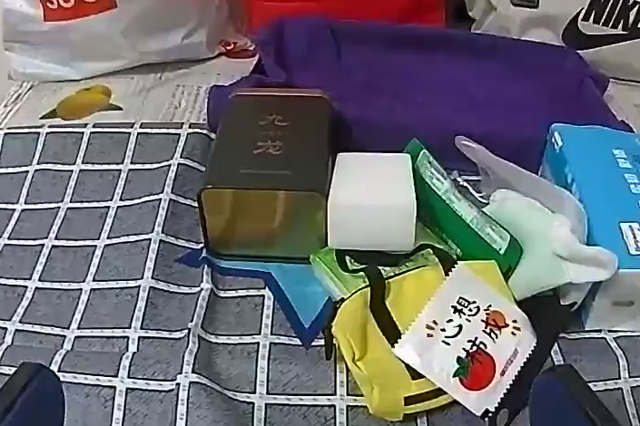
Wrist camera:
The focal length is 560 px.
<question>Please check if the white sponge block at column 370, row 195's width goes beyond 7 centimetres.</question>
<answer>No.</answer>
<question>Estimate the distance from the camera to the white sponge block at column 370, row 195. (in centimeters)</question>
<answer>31.5</answer>
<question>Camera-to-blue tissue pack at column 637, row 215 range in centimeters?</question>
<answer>30.5</answer>
